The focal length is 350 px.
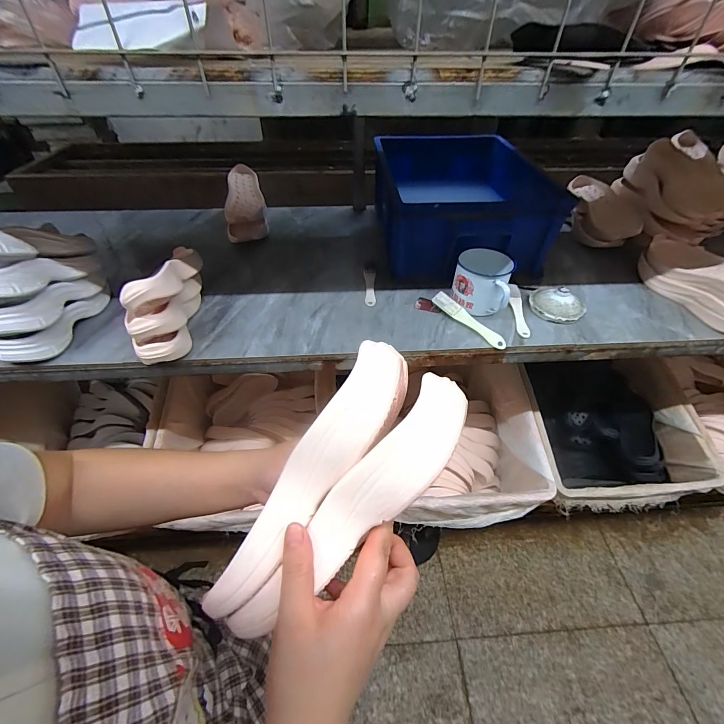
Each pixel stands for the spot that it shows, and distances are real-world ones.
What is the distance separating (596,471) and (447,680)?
0.76 metres

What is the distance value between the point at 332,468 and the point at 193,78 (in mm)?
389

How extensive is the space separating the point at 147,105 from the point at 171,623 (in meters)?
0.47

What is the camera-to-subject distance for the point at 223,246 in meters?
0.92

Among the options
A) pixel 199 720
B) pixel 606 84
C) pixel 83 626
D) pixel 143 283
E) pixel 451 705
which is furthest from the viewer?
pixel 451 705

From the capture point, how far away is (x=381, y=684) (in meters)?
1.01

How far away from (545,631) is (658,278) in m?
1.08

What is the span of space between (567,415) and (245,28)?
1144mm

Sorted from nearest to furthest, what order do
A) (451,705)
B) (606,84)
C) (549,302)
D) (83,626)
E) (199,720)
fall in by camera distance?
(83,626), (199,720), (606,84), (549,302), (451,705)

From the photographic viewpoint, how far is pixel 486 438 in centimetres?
118.5

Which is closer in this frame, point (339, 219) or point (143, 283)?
point (143, 283)

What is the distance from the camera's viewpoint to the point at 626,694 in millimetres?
1004

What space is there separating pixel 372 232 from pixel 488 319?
1.273 ft

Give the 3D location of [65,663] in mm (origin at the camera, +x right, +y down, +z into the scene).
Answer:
(-142, 144, 169)

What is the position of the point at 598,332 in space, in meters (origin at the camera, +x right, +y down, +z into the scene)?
(0.440, -0.054, 0.655)

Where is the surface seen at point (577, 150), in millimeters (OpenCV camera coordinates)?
(1241, -1220, 2026)

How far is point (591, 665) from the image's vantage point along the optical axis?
3.423ft

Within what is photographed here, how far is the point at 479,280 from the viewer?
2.087 feet

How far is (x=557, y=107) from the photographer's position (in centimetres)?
37.3

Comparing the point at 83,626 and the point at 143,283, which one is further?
the point at 143,283

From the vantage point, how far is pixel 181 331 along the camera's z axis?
1.942ft

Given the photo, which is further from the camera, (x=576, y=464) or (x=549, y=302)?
(x=576, y=464)

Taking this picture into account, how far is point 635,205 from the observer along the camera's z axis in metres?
0.88
